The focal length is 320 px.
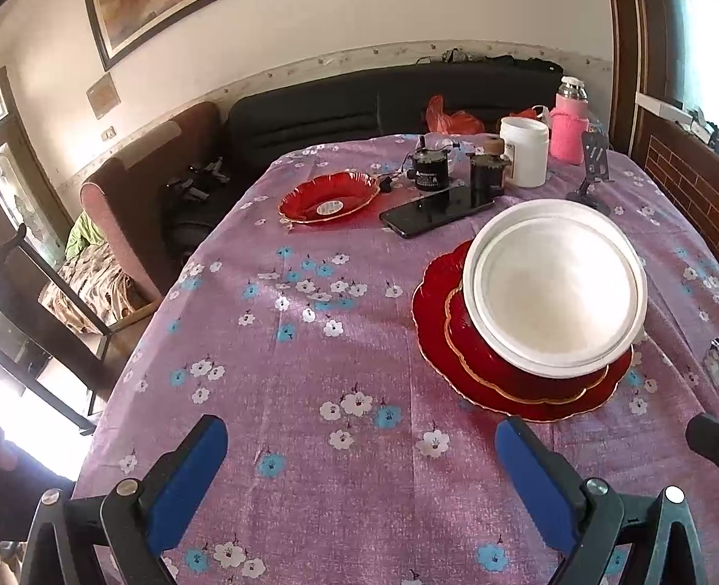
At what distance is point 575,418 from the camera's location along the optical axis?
211mm

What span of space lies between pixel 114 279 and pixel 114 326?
61.6cm

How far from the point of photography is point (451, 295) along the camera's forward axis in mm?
285

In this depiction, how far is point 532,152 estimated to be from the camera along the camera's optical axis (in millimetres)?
430

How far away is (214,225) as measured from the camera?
1.266 m

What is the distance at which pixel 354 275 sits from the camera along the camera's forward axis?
0.385 meters

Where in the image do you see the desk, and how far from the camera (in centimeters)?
[311,369], 30.1 centimeters

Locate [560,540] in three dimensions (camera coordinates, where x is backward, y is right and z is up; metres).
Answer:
(-0.050, 0.051, -0.061)

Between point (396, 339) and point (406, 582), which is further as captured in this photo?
point (396, 339)

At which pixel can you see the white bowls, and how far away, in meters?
(556,290), 0.240 meters

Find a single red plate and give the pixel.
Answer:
(329,199)

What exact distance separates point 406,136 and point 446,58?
1.089 m

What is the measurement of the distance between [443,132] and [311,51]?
946 millimetres

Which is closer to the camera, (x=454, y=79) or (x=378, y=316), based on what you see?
(x=378, y=316)

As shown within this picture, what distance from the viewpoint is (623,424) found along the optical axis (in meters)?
0.192

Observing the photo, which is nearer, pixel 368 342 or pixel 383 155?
pixel 368 342

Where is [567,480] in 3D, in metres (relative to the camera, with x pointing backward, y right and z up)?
(-0.062, 0.057, -0.049)

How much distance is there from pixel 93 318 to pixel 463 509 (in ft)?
3.919

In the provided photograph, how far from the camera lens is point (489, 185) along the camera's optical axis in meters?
0.453

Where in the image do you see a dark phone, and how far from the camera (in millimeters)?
(439, 209), 443 millimeters

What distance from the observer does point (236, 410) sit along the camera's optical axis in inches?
10.90
